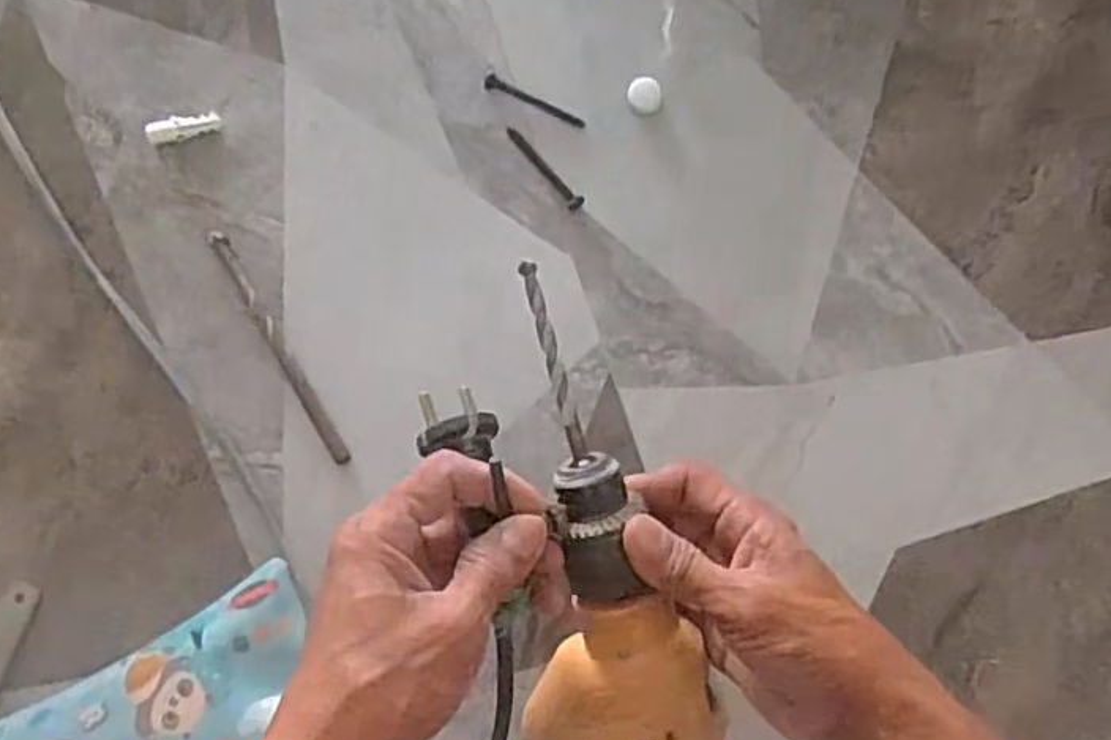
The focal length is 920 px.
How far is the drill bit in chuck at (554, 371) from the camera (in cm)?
37.6
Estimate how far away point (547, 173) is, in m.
0.50
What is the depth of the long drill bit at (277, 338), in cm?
49.4
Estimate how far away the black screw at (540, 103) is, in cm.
50.1
